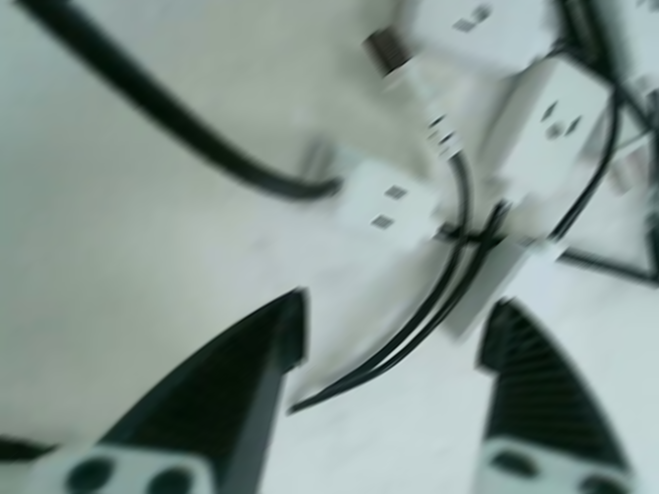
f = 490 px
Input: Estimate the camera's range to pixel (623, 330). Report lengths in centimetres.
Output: ~22.9 cm
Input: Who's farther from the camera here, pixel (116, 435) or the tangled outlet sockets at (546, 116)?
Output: The tangled outlet sockets at (546, 116)
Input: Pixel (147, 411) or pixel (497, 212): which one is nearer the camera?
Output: Pixel (147, 411)
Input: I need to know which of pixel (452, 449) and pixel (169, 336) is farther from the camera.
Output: Pixel (452, 449)
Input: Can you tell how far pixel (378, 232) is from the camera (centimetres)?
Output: ~19.1 cm
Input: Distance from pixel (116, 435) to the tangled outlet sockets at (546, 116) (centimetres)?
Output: ~17.8 cm
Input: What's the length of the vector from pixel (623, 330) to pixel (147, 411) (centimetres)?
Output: ~22.2 cm
